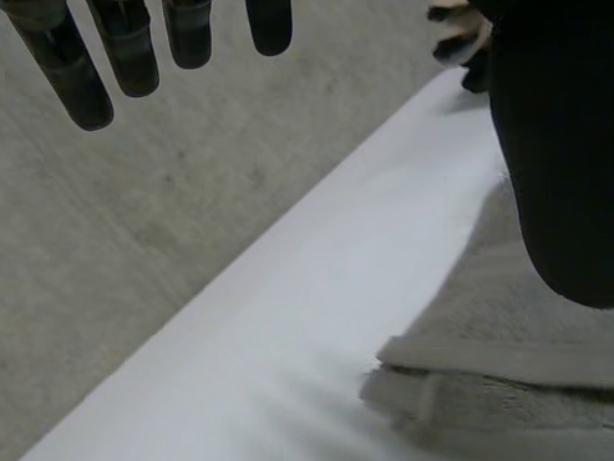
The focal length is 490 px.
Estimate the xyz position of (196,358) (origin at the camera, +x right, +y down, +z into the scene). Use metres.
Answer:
(-0.113, 0.130, 0.489)

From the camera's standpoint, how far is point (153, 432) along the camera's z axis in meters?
0.408

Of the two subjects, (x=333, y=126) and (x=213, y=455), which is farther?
(x=333, y=126)

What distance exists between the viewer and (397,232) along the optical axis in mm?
448

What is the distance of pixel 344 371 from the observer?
321 millimetres

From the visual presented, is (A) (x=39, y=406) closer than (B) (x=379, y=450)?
No

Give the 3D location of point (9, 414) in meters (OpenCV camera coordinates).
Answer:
(-0.363, 0.224, 0.571)

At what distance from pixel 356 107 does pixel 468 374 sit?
66.4 centimetres

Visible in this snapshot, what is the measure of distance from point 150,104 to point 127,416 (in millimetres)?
413

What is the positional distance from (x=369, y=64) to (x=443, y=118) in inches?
10.26

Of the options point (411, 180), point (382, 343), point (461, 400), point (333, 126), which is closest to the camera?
point (461, 400)

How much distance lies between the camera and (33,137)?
1.953 feet

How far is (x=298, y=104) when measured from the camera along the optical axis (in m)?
0.790

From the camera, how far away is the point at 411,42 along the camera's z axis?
3.003 ft

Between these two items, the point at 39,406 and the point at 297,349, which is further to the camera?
the point at 39,406

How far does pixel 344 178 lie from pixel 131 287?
1.102 feet

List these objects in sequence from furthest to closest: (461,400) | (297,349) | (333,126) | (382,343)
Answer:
1. (333,126)
2. (297,349)
3. (382,343)
4. (461,400)

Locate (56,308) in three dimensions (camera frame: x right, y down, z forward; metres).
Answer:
(-0.318, 0.099, 0.603)

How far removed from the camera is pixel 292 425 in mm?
307

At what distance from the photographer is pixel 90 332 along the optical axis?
0.622 metres

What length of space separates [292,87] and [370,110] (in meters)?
0.157

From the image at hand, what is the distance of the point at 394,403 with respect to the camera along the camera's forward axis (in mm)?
271

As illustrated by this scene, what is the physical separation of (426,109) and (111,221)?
49.3 cm
